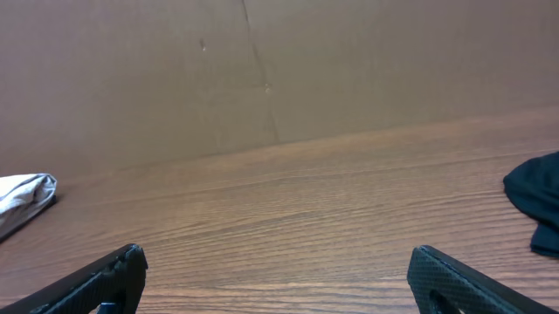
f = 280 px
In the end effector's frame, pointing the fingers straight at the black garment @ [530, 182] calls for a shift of 0.31 m to the right and 0.10 m down.
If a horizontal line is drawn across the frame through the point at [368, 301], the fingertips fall above it.
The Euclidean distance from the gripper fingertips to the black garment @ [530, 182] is 0.40 m.
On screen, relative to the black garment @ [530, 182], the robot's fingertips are lower.
